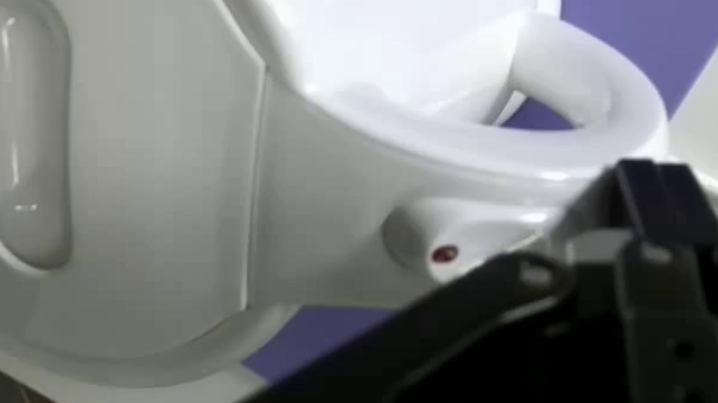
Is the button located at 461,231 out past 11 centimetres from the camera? Yes.
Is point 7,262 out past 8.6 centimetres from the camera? Yes.
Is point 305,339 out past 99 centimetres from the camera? No.
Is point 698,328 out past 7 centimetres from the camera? Yes.
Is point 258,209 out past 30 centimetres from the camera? No.
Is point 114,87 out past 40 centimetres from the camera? No.
